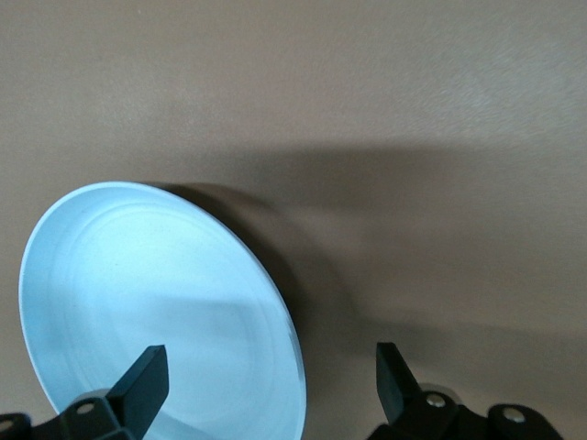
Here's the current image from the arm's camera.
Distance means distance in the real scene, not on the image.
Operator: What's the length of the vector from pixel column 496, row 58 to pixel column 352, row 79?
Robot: The distance is about 5.8cm.
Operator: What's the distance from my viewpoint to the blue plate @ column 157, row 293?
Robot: About 22.0cm from the camera.
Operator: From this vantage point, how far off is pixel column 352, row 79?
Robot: About 15.9cm from the camera.
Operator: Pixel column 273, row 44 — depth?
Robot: It's roughly 16.7cm from the lens.
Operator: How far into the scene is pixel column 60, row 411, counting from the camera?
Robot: The camera is 24.0cm from pixel column 60, row 411.
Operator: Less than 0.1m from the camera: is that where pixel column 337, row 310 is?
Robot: nope
